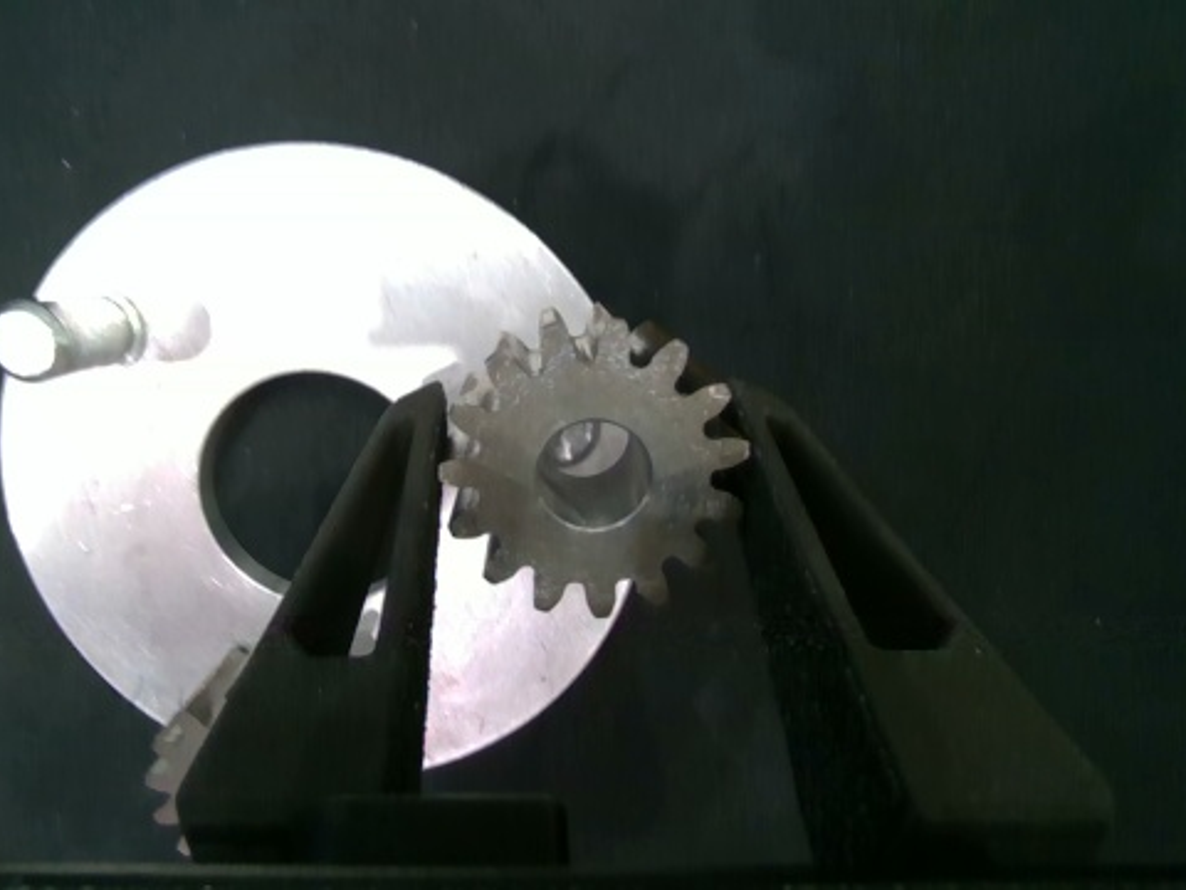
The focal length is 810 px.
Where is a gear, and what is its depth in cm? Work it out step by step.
Position in the image: (559, 520)
Endpoints: (507, 576), (680, 341)
Apparent size = sqrt((680 - 507)**2 + (576 - 341)**2) = 292 px
Physical size ~ 3.8 cm
Distance = focal length * physical size / apparent size = 810 * 3.8 / 292 = 10.5 cm
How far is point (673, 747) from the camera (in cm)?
18.5
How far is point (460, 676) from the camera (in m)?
0.176
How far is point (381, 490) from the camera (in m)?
0.097
